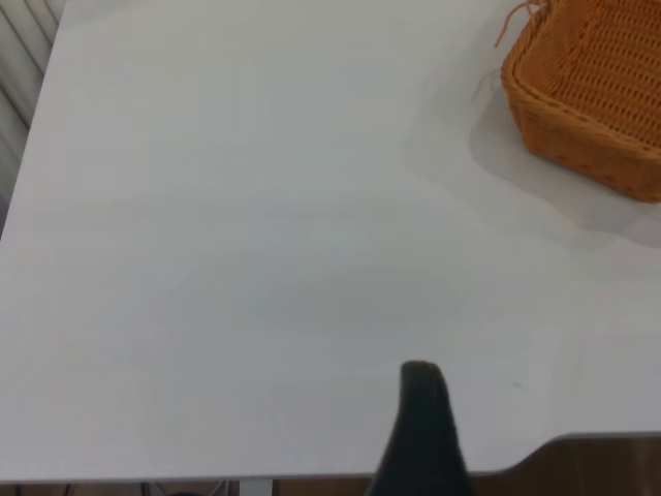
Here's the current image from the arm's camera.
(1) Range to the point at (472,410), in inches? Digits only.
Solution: 17.8
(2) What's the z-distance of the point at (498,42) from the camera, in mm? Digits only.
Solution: 622
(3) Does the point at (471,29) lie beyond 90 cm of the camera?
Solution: nope
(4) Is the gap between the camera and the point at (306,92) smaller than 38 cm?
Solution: nope
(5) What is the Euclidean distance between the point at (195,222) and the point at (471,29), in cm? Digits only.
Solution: 33.5
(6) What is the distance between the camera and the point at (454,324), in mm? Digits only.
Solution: 486
